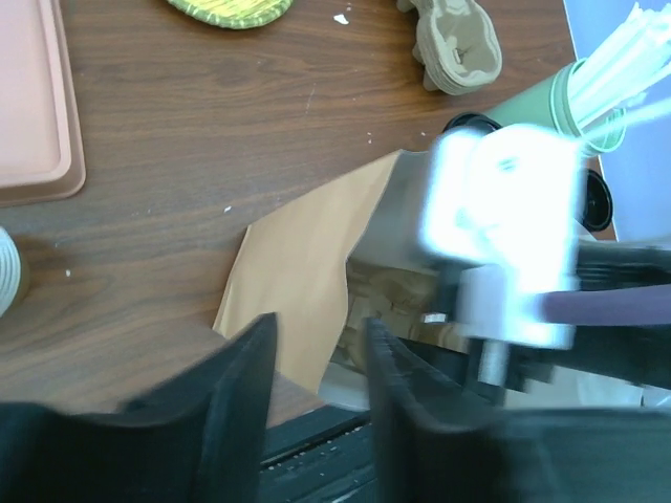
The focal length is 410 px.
What's the spatial distance between the spot at pixel (226, 369) and the spot at pixel (471, 89)? In mm, please. A rough figure will do. -> 513 millimeters.
So how far is the spot at pixel (550, 199) from the spot at pixel (625, 335)? In mm, please. A rough figure will do. -> 78 millimeters.
Camera distance of the spot at pixel (128, 77)? In mm, please. A rough figure will do. -> 386 millimeters.
what is distance of the spot at pixel (73, 139) to the camera
In mm, please. A rough figure will do. -> 343 millimeters.
depth of the spot at pixel (471, 89)
In mm, please. A rough figure will do. -> 509 millimeters.
What's the range from the camera to the spot at pixel (226, 369)? In mm, please. A rough figure will do. -> 92 millimeters.
